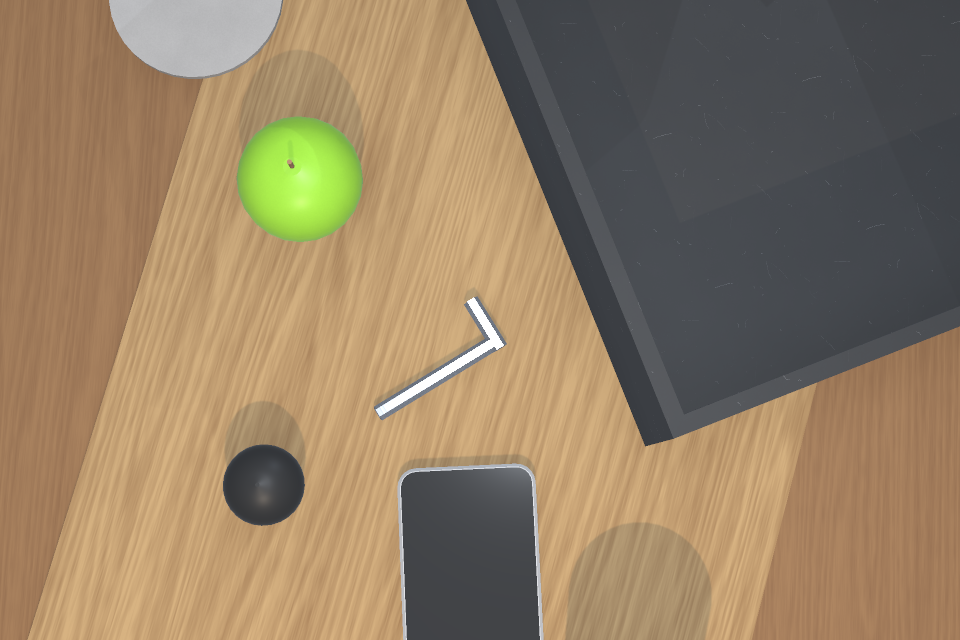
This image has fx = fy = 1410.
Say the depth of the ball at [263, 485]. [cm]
72.5 cm.
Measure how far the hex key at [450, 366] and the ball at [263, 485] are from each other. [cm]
12.0 cm.
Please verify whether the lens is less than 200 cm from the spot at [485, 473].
Yes.
